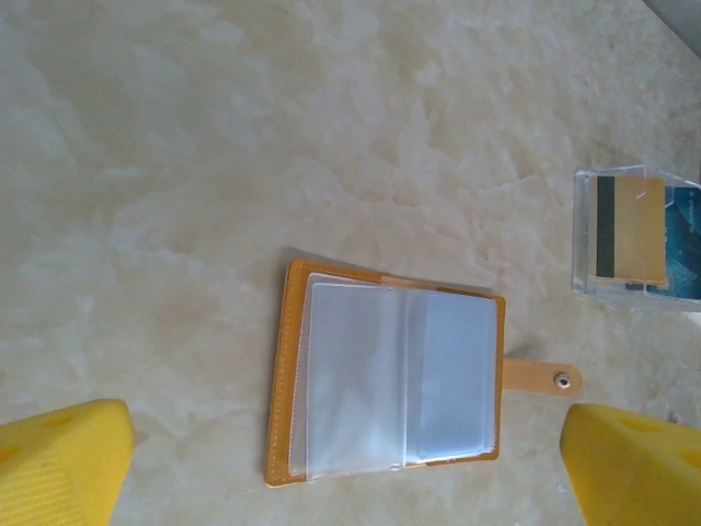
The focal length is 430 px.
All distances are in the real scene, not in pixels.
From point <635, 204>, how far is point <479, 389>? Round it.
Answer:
8 inches
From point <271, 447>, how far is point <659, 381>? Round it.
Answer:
16 inches
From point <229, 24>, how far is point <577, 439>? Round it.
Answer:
9 inches
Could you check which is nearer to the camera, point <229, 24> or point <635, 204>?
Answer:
point <229, 24>
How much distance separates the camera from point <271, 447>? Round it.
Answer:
8 inches
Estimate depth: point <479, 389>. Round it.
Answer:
10 inches
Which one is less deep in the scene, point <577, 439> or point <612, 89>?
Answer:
point <577, 439>
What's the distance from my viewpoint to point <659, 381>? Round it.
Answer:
16 inches
